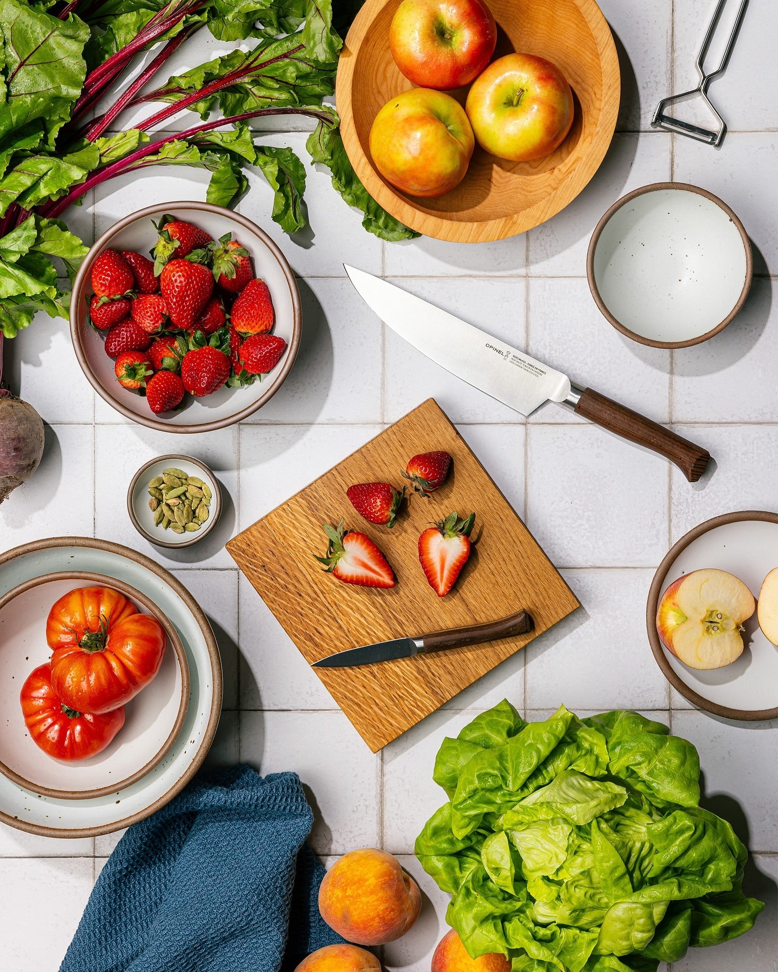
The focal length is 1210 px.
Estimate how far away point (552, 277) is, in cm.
99.7
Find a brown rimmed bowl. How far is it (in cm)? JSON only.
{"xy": [225, 397], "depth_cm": 97.7}
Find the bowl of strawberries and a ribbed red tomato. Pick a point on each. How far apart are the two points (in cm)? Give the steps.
Bowl of strawberries: at (185, 317), depth ≈ 94.4 cm
Ribbed red tomato: at (101, 648), depth ≈ 93.6 cm
Difference in the image plane ≈ 26.5 cm
Depth difference = 94.4 - 93.6 = 0.8 cm
Distance = √(difference in the image plane² + depth difference²) = √(26.5² + 0.8²) = 26.5 cm
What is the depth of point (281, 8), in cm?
94.4
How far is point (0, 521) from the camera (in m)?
1.024
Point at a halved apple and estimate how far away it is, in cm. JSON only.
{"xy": [705, 617], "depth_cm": 94.2}
